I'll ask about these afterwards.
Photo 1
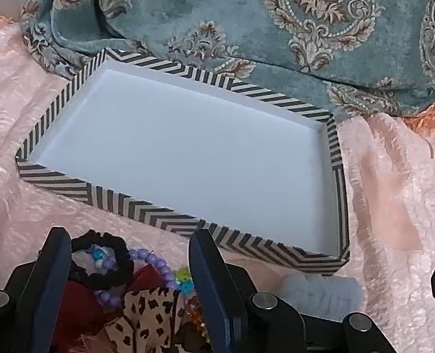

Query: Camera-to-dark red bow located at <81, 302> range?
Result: 7.7 inches
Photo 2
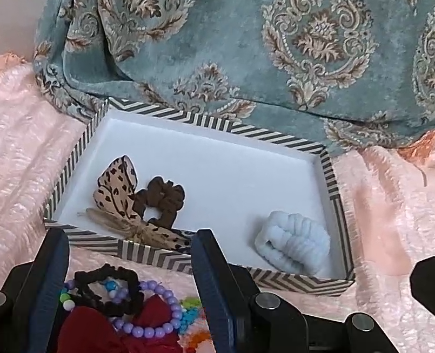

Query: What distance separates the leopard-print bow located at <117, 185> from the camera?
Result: 12.7 inches
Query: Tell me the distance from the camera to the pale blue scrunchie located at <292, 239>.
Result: 13.5 inches
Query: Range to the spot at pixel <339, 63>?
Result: 20.8 inches
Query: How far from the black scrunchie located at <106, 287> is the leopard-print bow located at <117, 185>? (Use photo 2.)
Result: 4.1 inches
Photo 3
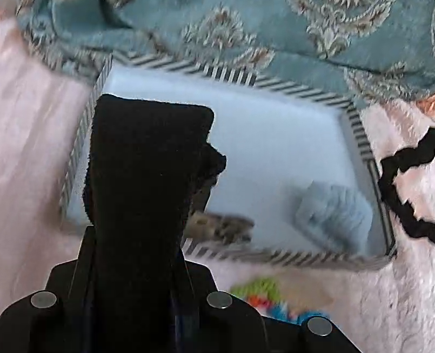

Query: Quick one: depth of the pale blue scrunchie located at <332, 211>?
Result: 12.4 inches
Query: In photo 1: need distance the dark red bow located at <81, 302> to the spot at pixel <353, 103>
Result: 18.8 inches
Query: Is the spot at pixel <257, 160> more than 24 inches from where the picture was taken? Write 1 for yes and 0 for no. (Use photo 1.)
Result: 0
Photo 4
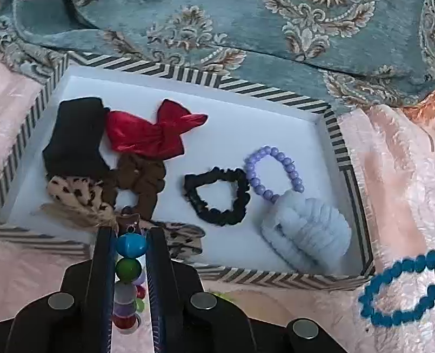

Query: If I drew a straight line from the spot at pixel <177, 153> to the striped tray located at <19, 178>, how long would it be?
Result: 5.6 inches
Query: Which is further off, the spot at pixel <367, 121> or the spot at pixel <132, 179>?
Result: the spot at pixel <367, 121>
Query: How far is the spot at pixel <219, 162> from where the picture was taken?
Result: 13.2 inches
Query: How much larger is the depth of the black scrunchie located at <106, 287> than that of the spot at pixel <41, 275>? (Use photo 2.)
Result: 8.0 inches
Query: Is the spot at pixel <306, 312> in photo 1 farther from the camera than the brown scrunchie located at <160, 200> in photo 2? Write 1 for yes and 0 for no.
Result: 0
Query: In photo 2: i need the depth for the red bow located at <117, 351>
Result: 8.9 inches
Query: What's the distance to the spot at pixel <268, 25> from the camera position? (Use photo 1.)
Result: 18.5 inches
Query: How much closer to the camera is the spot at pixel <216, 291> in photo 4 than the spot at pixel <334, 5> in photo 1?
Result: 8.2 inches
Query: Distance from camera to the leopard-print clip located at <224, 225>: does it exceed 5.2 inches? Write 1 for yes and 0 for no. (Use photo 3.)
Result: 1
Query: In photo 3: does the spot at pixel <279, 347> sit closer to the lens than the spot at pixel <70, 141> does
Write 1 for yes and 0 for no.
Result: 1
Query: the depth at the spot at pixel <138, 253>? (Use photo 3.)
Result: 3.1 inches
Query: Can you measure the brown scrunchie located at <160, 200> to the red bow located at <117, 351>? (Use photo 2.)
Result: 6.8 inches
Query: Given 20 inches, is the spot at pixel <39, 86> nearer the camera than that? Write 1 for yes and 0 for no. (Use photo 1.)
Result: 1
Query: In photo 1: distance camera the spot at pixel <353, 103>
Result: 19.7 inches
